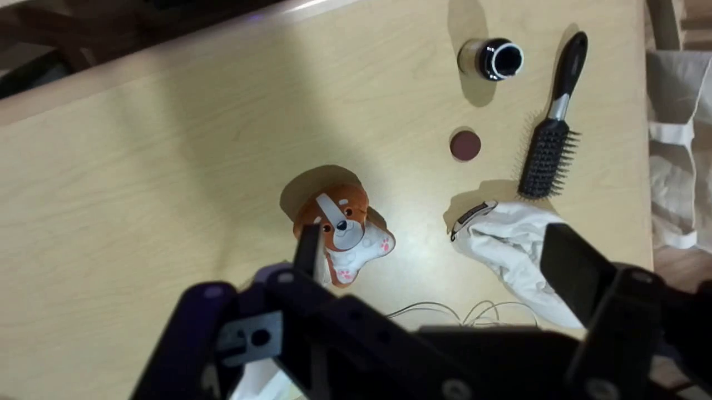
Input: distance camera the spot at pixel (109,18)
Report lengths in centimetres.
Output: Looks like 105.7cm.
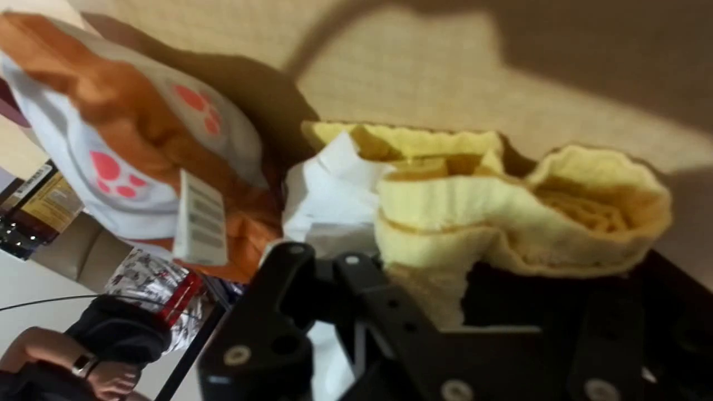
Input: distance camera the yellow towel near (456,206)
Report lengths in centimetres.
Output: Looks like 11.5cm.
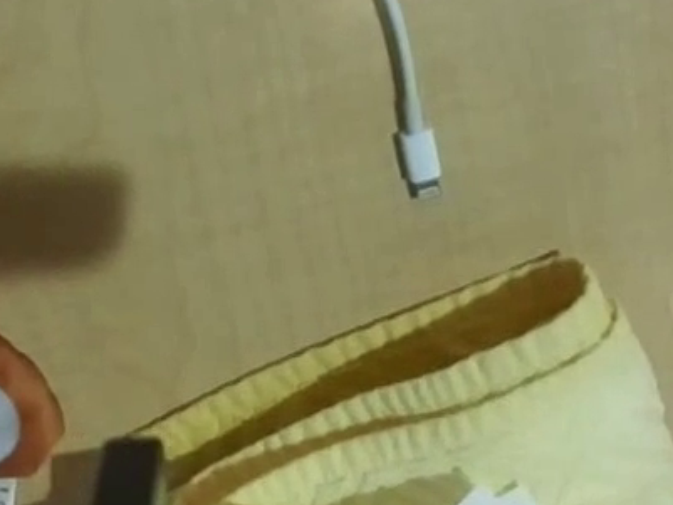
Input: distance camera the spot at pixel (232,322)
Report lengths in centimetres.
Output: Looks like 37.1cm.
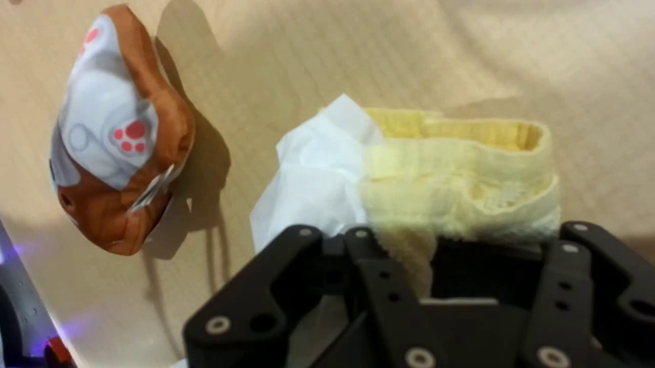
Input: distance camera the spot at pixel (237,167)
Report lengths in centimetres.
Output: Looks like 22.6cm.
